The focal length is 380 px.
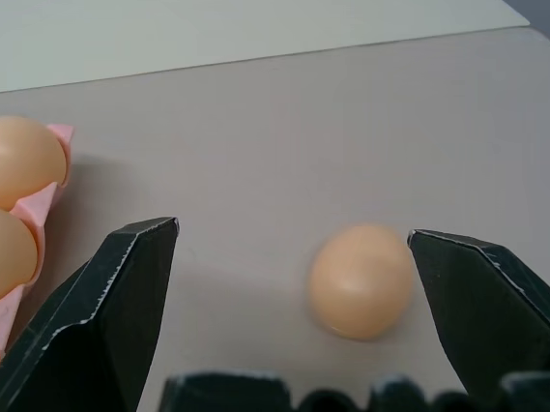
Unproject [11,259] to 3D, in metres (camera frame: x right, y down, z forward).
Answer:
(-0.098, 0.020, 0.138)

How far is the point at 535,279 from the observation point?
0.07 m

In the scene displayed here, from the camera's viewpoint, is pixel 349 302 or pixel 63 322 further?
pixel 349 302

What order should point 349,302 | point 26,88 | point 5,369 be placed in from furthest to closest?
point 26,88 > point 349,302 > point 5,369

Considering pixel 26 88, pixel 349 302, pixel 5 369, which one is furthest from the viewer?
pixel 26 88

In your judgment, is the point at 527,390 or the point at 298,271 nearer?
the point at 527,390

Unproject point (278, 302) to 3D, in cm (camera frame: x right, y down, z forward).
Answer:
(0.2, 4.2, 16.8)

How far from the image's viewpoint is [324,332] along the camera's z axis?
0.535 ft

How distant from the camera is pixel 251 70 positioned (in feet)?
0.94

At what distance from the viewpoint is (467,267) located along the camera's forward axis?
0.256 ft

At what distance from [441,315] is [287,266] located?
9.8 centimetres

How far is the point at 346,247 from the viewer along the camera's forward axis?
15.5 centimetres

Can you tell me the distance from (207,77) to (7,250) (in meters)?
0.18

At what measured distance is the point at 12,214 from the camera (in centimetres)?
14.8

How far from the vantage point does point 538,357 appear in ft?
0.20

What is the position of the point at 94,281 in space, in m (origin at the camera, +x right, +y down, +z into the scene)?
(-0.030, 0.013, 0.062)

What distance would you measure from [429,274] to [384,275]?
0.06 metres

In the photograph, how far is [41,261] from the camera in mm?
153

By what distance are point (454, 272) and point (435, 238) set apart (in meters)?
0.01

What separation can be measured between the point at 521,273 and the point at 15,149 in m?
0.18

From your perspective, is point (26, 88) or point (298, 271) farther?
point (26, 88)

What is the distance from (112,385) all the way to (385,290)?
0.379 feet

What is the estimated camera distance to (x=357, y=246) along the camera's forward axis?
15.6 centimetres
